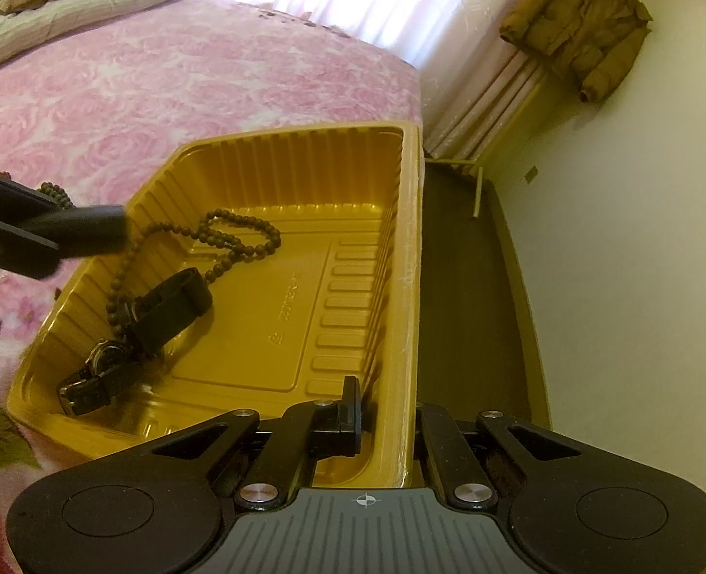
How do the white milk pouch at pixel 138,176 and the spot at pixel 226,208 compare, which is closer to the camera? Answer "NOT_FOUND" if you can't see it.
NOT_FOUND

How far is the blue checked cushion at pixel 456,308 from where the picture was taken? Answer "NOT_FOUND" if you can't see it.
NOT_FOUND

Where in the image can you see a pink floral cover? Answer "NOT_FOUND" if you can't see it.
170,74

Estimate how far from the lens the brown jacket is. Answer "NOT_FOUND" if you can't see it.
1057 millimeters.

